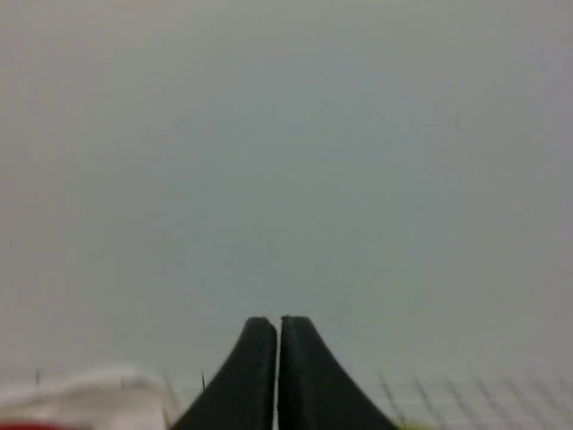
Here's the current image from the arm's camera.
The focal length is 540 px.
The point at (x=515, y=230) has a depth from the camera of 24.4 inches.
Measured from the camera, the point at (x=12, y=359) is 21.7 inches away.
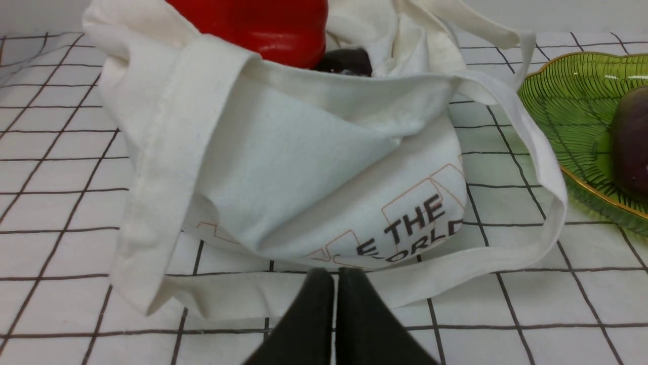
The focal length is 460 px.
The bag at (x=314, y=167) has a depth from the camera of 7.8 inches.
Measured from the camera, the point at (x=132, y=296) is 7.7 inches away.
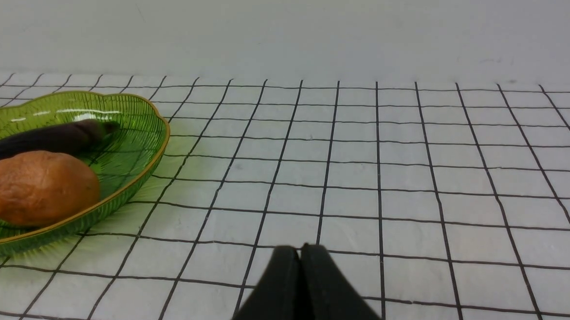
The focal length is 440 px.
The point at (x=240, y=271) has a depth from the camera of 12.8 inches.
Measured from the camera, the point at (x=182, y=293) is 12.4 inches away.
